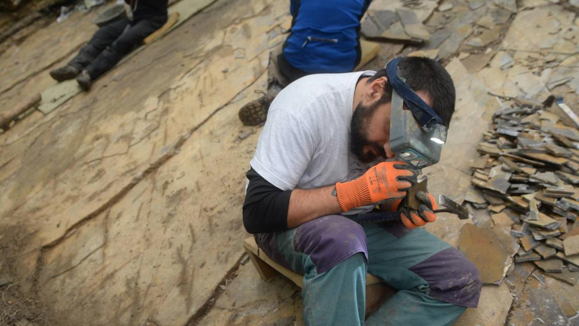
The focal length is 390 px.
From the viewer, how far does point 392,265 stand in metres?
2.06

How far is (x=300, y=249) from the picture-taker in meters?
1.81

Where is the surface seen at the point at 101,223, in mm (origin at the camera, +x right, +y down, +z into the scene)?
(-1564, 505, 3174)

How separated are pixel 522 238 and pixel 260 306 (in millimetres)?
1613

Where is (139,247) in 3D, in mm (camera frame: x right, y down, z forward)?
(-1148, 645, 2932)

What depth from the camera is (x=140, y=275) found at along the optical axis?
274cm

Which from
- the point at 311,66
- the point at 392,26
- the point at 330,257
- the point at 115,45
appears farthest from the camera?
the point at 115,45

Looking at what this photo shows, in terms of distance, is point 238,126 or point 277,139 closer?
point 277,139

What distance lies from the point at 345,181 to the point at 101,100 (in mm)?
3900

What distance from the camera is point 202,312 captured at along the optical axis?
8.07 feet

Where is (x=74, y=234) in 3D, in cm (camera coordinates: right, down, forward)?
(-178, 59, 314)

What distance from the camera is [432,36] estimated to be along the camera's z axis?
427 centimetres

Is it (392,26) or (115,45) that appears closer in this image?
(392,26)

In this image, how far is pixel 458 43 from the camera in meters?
4.08

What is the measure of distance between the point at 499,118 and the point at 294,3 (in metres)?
1.98

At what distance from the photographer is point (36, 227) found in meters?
3.30

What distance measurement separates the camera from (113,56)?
17.2 ft

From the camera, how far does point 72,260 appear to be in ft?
9.70

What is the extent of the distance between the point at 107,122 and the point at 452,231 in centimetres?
367

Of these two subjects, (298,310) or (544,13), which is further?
(544,13)

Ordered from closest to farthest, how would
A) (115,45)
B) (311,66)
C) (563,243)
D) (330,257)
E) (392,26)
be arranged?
1. (330,257)
2. (563,243)
3. (311,66)
4. (392,26)
5. (115,45)

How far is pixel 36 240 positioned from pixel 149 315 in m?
1.43

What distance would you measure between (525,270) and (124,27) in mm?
5613
